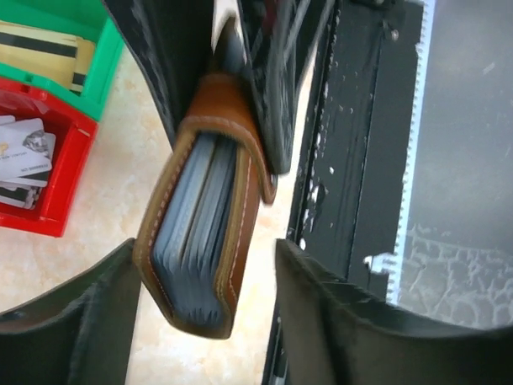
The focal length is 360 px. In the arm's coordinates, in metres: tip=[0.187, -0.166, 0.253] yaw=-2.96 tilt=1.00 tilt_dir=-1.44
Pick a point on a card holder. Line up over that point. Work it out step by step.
Card holder: pixel (216, 181)
Going straight down, the gripper lands at: (208, 249)
Error right in the picture ≈ -0.001 m
Error up in the picture ≈ 0.020 m
Picture right, in the arm's axes = (cos(yaw), sin(yaw)) = (cos(-2.96), sin(-2.96)) = (-0.984, -0.181)
Picture up, in the arm's axes = (-sin(yaw), cos(yaw)) = (0.181, -0.984)
Move = error right × picture right + error up × picture up = -0.001 × (-0.984, -0.181) + 0.020 × (0.181, -0.984) = (0.005, -0.019) m
Target = tip + move = (0.187, -0.166) + (0.005, -0.019) = (0.192, -0.185) m
Length of the move = √(0.005² + (-0.019)²) = 0.01965 m
Already lined up (within 0.02 m)? 0.01965 < 0.02, so yes
